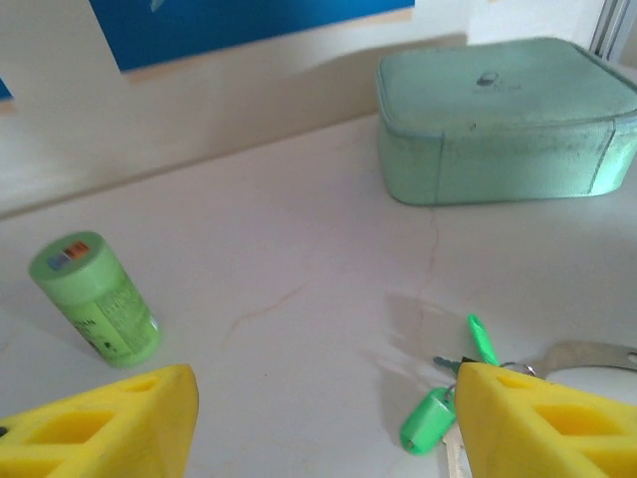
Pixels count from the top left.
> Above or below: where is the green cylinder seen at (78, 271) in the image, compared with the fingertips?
The green cylinder seen at (78, 271) appears above the fingertips in the image.
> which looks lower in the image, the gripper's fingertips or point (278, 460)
In the image, point (278, 460) appears lower than the gripper's fingertips.
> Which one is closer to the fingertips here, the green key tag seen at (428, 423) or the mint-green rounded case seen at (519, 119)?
closer: the green key tag
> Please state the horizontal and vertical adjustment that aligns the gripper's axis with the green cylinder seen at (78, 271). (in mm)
Aligning the claw with the green cylinder seen at (78, 271) in the tool frame takes 158 millimetres to the left and 55 millimetres down.
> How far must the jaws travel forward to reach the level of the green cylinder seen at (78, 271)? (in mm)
About 146 millimetres, forward only.
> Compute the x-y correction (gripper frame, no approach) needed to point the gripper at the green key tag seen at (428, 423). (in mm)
In the tool frame, pointing the fingers straight at the green key tag seen at (428, 423) calls for a shift of 68 millimetres to the right and 143 millimetres down.
